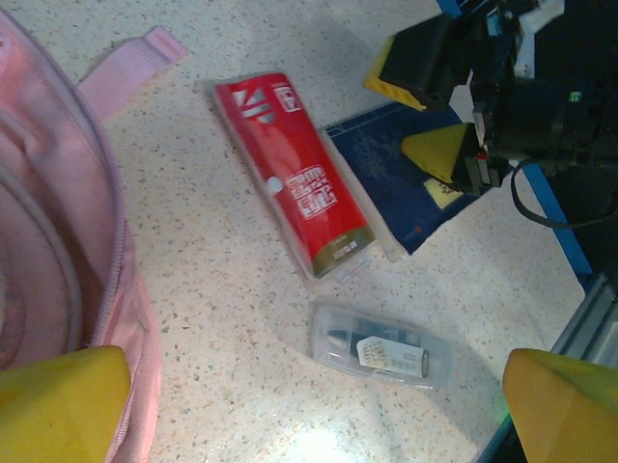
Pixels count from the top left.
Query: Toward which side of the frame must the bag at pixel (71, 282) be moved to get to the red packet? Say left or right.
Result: right
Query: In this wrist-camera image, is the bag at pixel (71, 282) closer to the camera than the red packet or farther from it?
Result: closer
